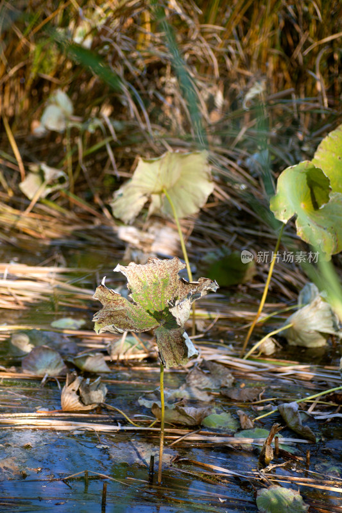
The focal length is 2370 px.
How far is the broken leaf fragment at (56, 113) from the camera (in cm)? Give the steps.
Opposite edges: (65, 92), (47, 130)
Physical size: about 12.7 cm
Apparent size = sqrt((65 - 47)^2 + (130 - 92)^2) = 42 px
Distance from the camera = focal length * physical size / apparent size = 2370 * 12.7 / 42 = 716.6 cm
